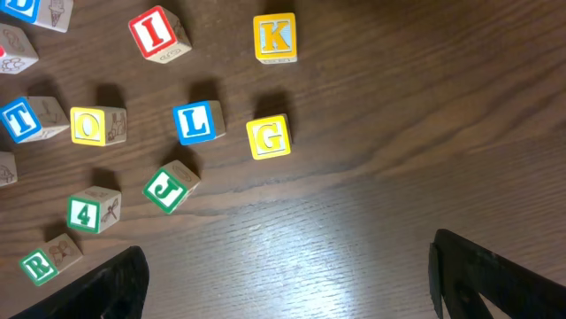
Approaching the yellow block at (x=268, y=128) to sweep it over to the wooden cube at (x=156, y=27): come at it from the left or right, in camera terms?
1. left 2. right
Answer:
2
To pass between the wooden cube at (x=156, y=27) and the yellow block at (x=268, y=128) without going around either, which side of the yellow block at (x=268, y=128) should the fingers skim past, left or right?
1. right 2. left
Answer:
2
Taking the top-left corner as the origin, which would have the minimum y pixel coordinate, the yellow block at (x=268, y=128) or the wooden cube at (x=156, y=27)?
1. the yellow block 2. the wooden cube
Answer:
2
